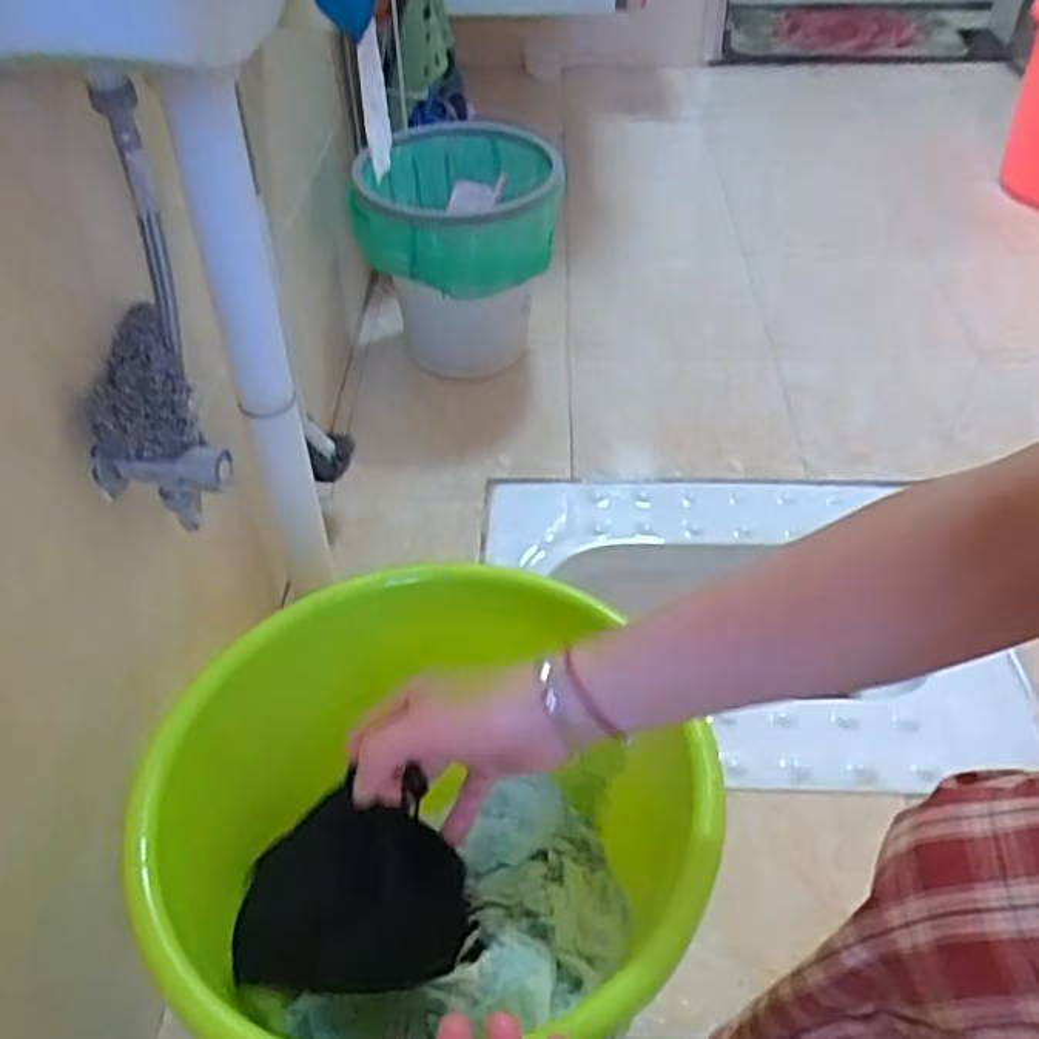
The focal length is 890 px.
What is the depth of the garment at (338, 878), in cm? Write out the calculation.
Edges: (234, 923), (476, 923)
Real size ≈ 13.7 cm
Apparent size = 476 − 234 = 242 px
Depth = focal length × real size / apparent size = 890 × 13.7 / 242 = 50.4 cm
